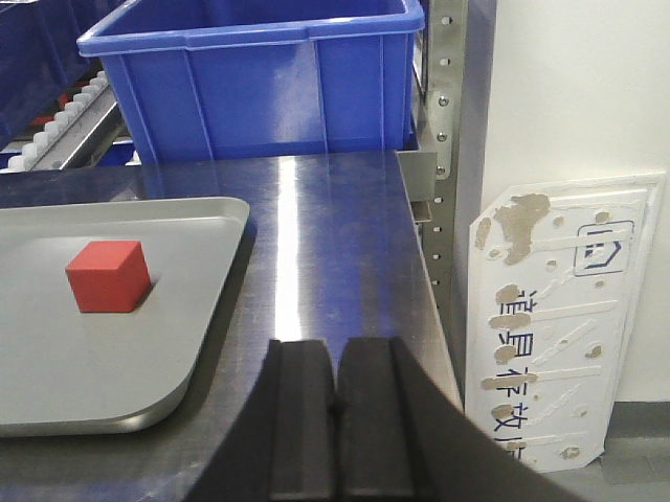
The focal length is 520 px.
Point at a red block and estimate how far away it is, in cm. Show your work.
Position in the image: (106, 276)
Endpoints: (68, 276), (149, 276)
Apparent size = 149 - 68 = 81 px
Actual size ≈ 5.3 cm
Distance from the camera = focal length * actual size / apparent size = 520 * 5.3 / 81 = 34.0 cm
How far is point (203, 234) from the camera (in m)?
0.44
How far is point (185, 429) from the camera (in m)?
0.27
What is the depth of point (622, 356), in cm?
101.2
